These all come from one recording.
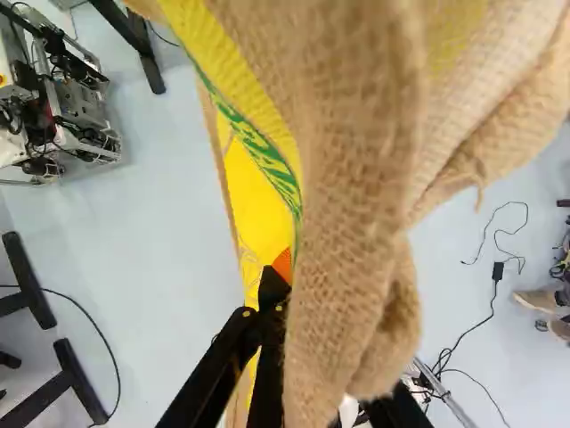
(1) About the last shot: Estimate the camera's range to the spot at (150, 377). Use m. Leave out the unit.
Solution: 1.24
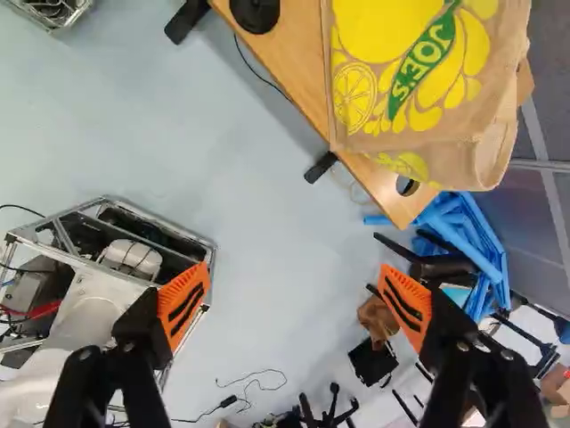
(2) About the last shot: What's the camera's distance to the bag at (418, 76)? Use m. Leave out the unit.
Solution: 0.31
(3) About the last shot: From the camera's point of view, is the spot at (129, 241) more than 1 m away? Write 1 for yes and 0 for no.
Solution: 0
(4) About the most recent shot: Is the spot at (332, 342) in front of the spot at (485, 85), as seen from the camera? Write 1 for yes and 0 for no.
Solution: 0
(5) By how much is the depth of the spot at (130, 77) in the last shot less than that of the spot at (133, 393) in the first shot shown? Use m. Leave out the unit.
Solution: 0.38
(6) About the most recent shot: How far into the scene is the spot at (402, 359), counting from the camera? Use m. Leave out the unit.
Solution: 2.04
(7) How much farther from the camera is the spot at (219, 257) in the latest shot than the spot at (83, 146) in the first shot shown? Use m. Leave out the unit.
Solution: 0.41
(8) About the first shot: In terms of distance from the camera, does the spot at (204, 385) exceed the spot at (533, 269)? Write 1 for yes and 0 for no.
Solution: 0
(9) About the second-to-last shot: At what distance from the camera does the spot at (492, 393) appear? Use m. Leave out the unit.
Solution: 1.40
